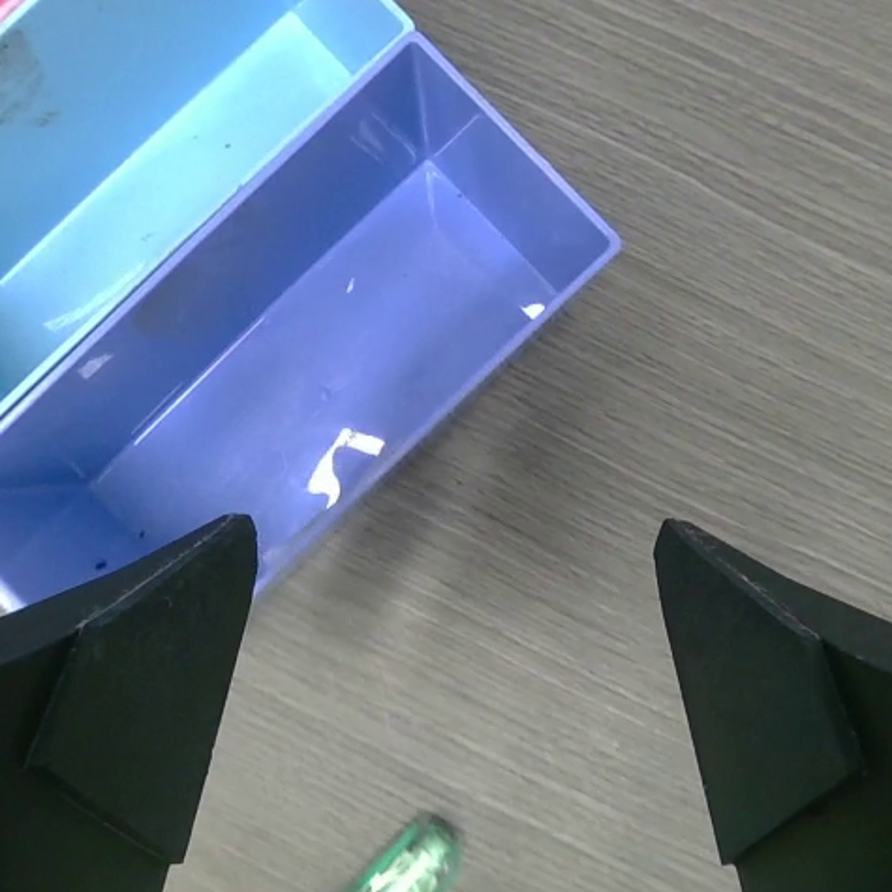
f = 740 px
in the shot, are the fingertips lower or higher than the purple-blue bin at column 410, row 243 lower
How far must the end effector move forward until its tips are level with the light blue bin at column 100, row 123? 14.3 cm
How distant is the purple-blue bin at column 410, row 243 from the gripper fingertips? 13.2 cm
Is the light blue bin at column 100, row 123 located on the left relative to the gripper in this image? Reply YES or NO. YES
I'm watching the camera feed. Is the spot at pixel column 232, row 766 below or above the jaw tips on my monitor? below
